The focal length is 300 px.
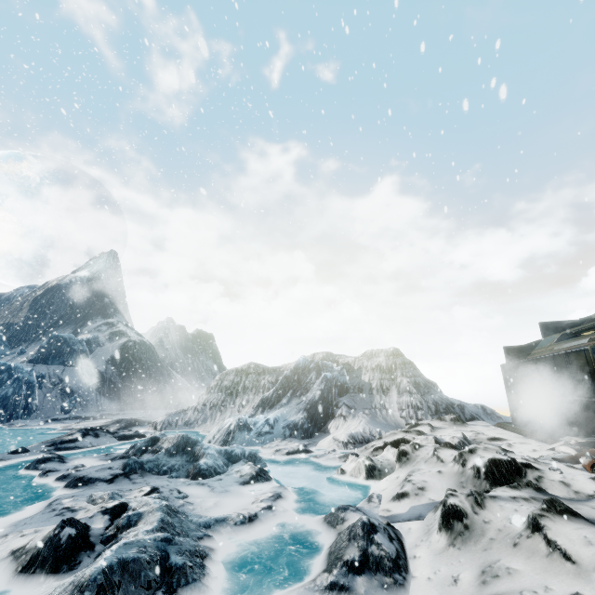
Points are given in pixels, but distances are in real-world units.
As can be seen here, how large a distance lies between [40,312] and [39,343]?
25.5 feet

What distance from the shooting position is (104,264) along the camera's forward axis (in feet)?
218

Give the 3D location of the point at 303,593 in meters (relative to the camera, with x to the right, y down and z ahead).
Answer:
(0.08, 4.13, 4.15)

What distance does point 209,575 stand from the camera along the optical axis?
4.58 metres

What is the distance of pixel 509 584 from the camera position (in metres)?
3.52

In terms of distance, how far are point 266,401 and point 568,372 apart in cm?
1613

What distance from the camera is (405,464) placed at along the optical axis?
924cm

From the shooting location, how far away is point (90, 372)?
38.6 meters

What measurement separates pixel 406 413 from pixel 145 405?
3488 cm

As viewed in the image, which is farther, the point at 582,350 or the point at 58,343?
the point at 58,343

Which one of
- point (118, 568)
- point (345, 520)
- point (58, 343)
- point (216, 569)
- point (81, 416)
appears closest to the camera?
point (118, 568)

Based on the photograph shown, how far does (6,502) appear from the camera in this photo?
8570mm

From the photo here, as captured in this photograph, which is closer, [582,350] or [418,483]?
[418,483]

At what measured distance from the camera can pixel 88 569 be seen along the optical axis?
404cm

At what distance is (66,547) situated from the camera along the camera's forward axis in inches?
192

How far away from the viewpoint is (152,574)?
427cm

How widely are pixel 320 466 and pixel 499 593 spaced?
28.7ft

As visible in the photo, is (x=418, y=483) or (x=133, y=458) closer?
(x=418, y=483)

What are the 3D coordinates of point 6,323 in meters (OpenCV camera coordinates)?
(-47.15, 4.15, 48.28)

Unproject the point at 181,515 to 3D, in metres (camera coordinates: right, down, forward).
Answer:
(-2.41, 4.53, 6.18)

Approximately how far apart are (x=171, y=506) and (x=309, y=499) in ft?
12.1

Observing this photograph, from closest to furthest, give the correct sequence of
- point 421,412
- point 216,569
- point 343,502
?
point 216,569
point 343,502
point 421,412

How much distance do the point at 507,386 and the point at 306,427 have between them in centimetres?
1046
